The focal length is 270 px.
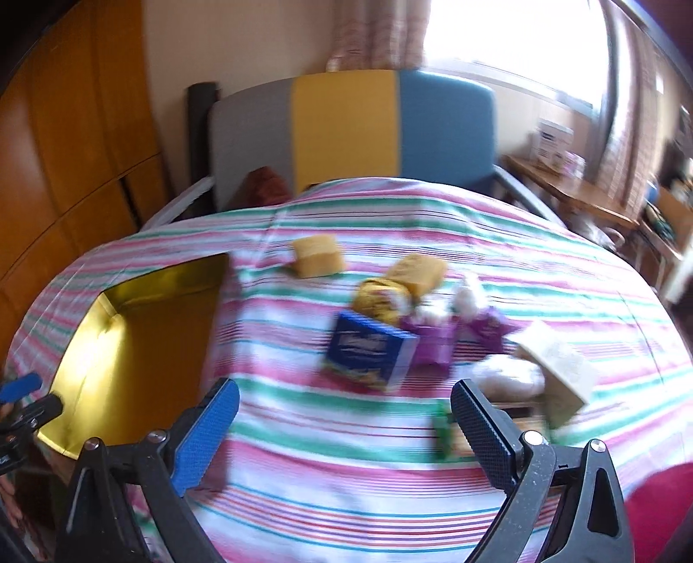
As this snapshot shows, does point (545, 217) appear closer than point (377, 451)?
No

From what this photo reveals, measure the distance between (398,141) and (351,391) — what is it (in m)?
0.876

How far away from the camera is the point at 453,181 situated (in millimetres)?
845

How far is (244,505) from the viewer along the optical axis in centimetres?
15.9

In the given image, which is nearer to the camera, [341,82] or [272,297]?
[272,297]

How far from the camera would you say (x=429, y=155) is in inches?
31.86

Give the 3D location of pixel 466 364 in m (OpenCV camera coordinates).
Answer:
(0.130, 0.065, 0.257)

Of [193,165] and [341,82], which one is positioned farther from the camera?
[193,165]

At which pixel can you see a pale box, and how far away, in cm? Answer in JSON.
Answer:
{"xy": [559, 373], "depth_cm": 17.9}

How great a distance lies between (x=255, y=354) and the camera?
0.273 metres

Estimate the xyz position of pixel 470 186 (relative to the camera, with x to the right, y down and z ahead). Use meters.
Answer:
(0.467, -0.433, 0.843)

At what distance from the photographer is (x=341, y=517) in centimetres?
15.6

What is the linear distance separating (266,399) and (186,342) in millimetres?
145

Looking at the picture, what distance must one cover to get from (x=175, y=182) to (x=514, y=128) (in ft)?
6.105

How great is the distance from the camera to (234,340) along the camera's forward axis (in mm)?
287

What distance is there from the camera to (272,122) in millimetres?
809

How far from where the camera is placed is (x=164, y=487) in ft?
0.141

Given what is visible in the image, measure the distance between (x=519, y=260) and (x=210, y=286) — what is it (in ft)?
1.647
